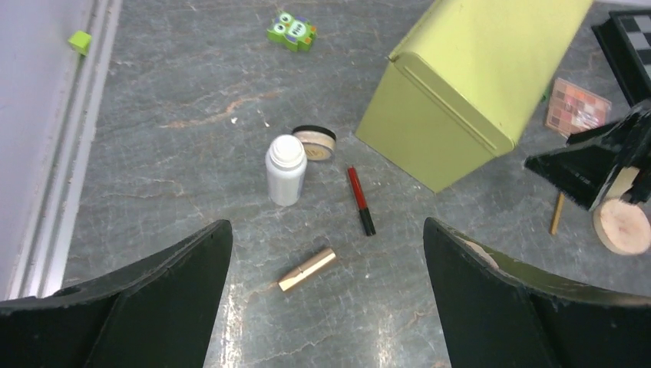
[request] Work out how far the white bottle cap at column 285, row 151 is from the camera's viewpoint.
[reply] 31.7cm.
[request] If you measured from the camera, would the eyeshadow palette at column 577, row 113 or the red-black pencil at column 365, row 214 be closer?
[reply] The red-black pencil.
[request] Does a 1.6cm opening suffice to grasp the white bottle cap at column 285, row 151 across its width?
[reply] No.
